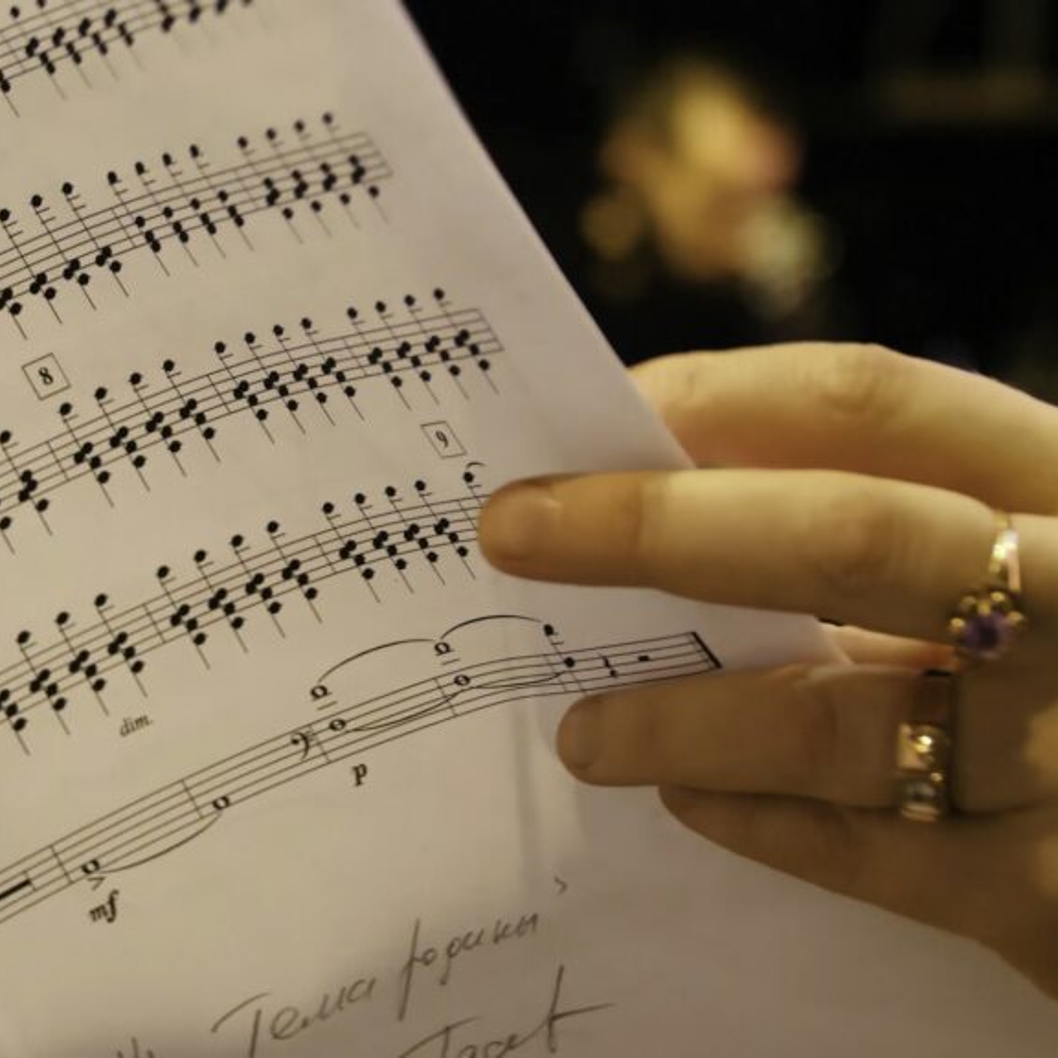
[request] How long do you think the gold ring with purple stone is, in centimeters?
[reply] 2.1cm.
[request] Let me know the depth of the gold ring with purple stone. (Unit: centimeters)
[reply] 27.3cm.
